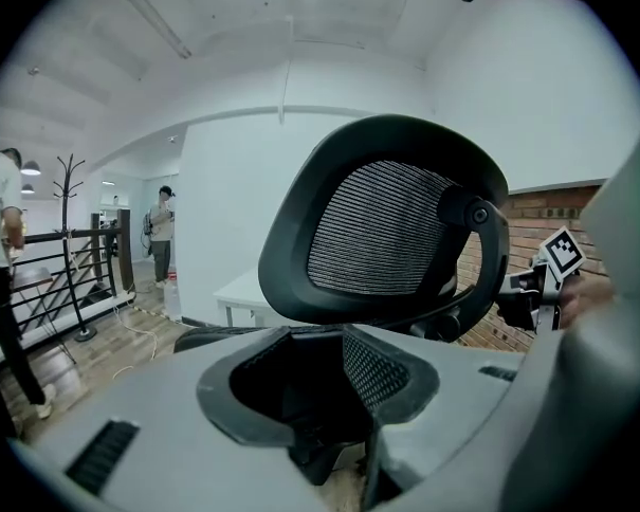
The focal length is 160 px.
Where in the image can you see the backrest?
(383, 229)

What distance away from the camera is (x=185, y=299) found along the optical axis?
1.371m

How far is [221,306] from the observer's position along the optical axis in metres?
0.728

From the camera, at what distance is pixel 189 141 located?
1092 mm

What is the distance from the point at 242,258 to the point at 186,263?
650 mm

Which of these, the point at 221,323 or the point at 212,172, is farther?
the point at 212,172

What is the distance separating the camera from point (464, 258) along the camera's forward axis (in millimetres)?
1067

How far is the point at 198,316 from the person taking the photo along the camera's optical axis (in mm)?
1405

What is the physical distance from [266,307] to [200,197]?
125.0 cm

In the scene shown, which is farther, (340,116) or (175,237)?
(175,237)

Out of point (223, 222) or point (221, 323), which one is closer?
point (221, 323)

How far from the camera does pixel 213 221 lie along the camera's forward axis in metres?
1.242

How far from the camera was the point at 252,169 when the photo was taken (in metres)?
1.174

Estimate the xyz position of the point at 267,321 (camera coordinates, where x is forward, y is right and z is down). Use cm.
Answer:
(136.3, -47.7, 59.6)

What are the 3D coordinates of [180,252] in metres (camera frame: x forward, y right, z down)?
(1.284, -1.387, -0.024)

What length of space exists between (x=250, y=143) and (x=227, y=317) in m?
1.364

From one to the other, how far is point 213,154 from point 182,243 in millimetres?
902

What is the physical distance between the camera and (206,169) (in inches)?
45.54
